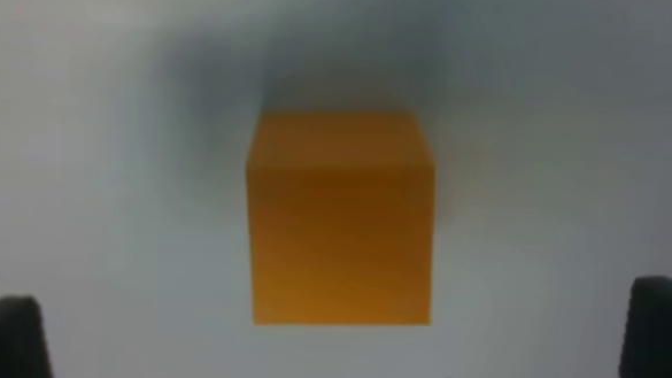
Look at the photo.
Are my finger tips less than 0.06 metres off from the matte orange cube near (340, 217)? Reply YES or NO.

YES

